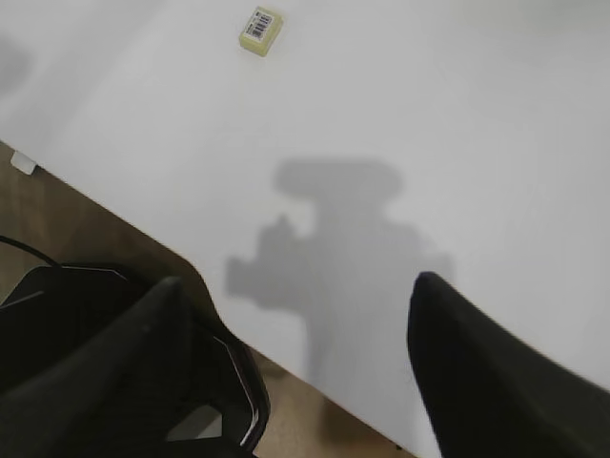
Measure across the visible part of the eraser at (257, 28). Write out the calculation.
True size ≈ 2.3 cm
Endpoints: (246, 22), (274, 39)
Apparent size = √((274 - 246)² + (39 - 22)²) = 33 px
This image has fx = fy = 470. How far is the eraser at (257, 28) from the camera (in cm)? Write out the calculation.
Distance from the camera = focal length · true size / apparent size = 470 · 2.3 / 33 = 32.8 cm
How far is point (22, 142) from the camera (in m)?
0.34
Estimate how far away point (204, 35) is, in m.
0.36
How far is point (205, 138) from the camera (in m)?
0.34
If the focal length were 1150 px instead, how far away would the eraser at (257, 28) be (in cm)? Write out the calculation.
Distance from the camera = focal length · true size / apparent size = 1150 · 2.3 / 33 = 80.2 cm
